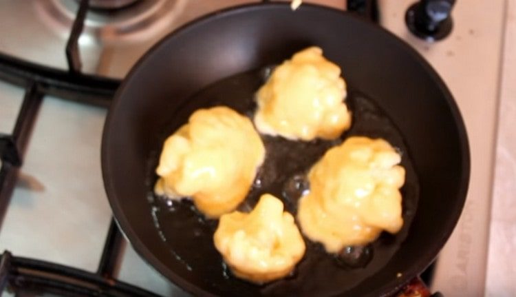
deeper of the surface at (x=89, y=41) and the battered cauliflower floret at pixel (x=353, y=194)	surface at (x=89, y=41)
the surface at (x=450, y=217) distance from viewpoint (m)	0.671
distance the surface at (x=89, y=41) to the battered cauliflower floret at pixel (x=353, y=194) (m)	0.239
direct distance the surface at (x=164, y=107)–the surface at (x=450, y=217) (m)	0.211
viewer distance to the surface at (x=479, y=202) (m)	0.723
the surface at (x=164, y=107) depth (from camera) (m)	0.753
